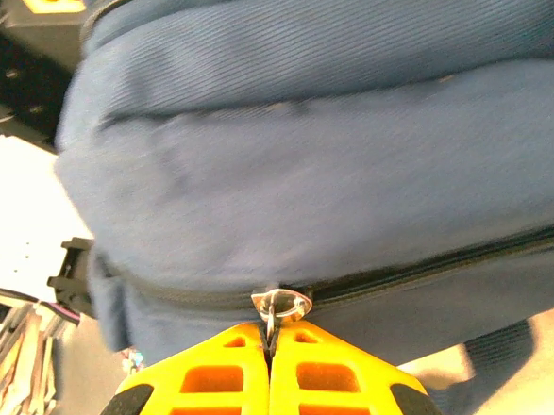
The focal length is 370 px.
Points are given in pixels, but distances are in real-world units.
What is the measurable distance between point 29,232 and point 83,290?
0.096 metres

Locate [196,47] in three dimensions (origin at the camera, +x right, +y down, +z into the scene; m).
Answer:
(-0.017, -0.035, 0.079)

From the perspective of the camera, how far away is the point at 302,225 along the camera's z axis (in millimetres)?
86

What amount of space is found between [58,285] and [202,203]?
405mm

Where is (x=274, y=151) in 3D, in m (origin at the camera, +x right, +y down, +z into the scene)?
(-0.001, -0.012, 0.083)

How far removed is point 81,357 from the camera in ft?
2.238

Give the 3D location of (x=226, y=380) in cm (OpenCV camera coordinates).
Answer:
(-1.0, 3.4, 7.3)

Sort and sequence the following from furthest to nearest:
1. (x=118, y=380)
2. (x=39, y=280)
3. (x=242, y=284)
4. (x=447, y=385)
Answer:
(x=118, y=380), (x=39, y=280), (x=447, y=385), (x=242, y=284)

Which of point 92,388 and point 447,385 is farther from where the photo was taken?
point 92,388

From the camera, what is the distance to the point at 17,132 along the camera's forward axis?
0.169m

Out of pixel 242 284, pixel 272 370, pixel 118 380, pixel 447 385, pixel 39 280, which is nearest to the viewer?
pixel 272 370

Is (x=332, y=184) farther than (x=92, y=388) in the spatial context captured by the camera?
No

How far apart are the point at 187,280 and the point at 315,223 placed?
0.114 feet

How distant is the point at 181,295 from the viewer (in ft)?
0.312

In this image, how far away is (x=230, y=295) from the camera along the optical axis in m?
0.091

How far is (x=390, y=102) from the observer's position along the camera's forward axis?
83 millimetres

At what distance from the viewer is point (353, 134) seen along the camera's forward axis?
82 mm

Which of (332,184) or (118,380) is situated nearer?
(332,184)

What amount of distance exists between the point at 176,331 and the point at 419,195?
0.247ft

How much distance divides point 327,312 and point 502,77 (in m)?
0.071

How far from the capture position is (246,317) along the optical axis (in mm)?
97

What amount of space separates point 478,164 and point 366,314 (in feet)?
0.169

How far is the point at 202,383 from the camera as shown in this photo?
0.237 ft
